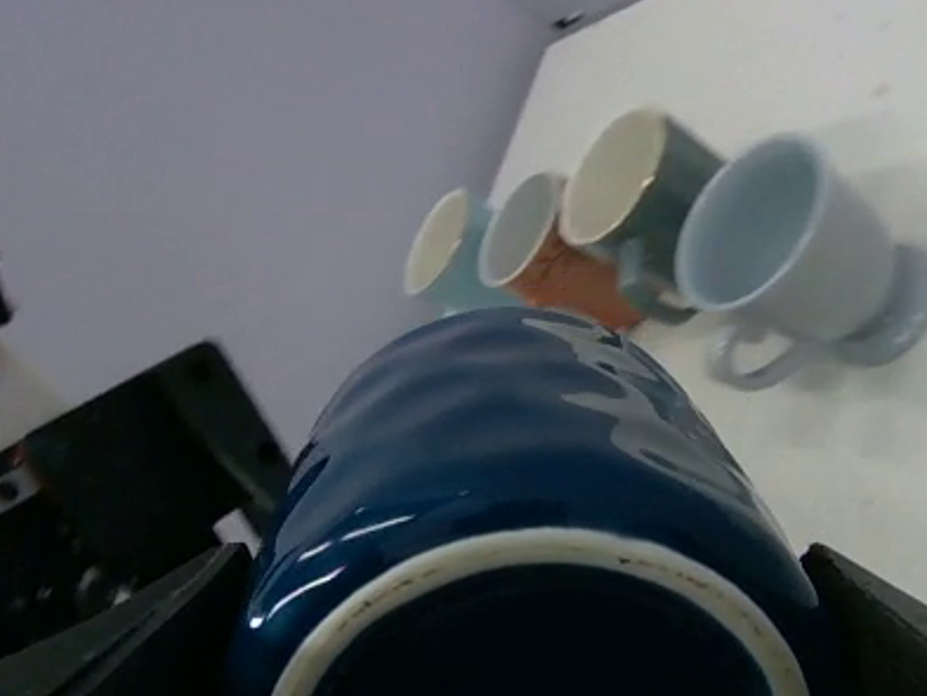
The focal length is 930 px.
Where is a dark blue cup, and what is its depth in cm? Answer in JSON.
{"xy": [534, 690], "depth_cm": 9.6}
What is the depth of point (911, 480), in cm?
40.5
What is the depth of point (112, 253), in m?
0.788
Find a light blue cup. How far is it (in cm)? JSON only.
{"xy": [439, 272], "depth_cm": 63.9}
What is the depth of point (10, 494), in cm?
25.3
